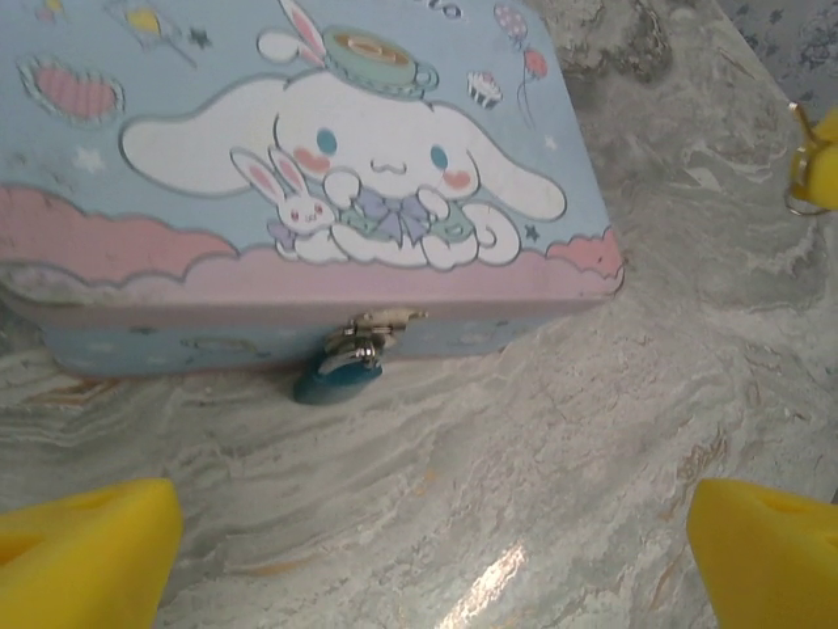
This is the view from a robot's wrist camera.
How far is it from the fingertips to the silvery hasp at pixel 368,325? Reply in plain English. I estimate 6.1 cm.
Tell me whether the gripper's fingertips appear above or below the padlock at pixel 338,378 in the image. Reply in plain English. The gripper's fingertips appear below the padlock at pixel 338,378 in the image.
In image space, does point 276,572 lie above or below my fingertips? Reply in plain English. In the picture, point 276,572 is below the fingertips.
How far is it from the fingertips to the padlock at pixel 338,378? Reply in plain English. I estimate 7.5 cm.
